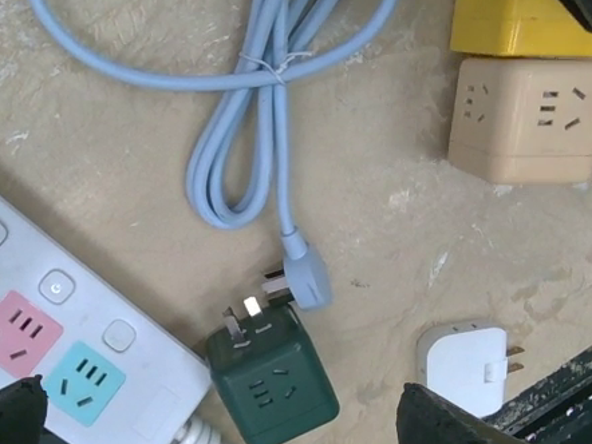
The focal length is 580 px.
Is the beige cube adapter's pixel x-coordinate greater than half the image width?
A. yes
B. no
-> A
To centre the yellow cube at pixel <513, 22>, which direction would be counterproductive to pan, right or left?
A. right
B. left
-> B
